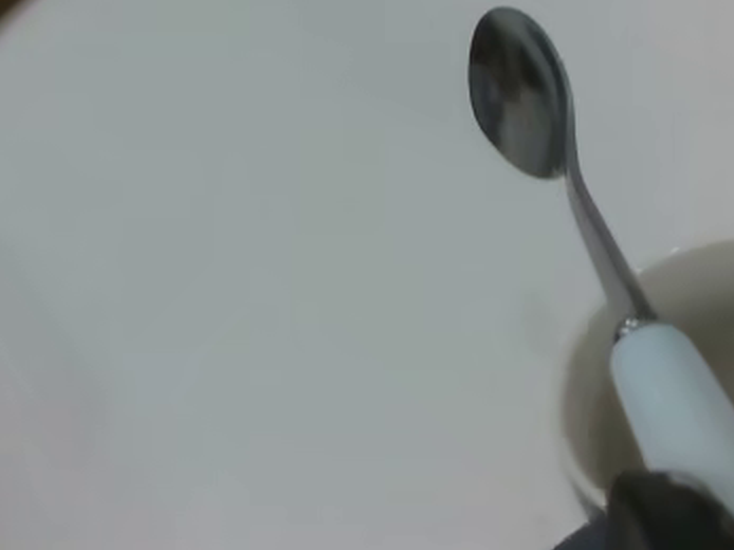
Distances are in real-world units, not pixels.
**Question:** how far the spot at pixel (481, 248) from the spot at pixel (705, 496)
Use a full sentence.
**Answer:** The 3D distance between the spot at pixel (481, 248) and the spot at pixel (705, 496) comes to 34.8 centimetres.

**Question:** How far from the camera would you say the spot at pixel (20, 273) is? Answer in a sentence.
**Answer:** The distance between the camera and the spot at pixel (20, 273) comes out to 61.2 centimetres.

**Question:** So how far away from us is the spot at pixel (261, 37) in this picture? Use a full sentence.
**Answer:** The estimated depth of the spot at pixel (261, 37) from the camera is 63.0 centimetres.

